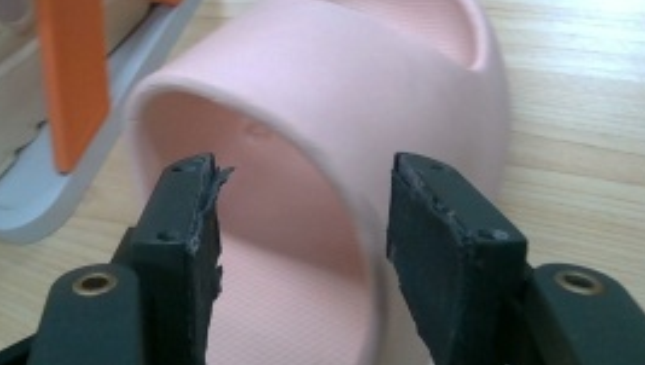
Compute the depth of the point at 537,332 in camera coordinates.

7 cm

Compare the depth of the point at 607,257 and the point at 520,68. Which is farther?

The point at 520,68

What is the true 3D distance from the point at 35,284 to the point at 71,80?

8 cm

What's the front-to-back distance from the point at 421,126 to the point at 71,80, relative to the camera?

7 cm

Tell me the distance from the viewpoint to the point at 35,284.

20 cm

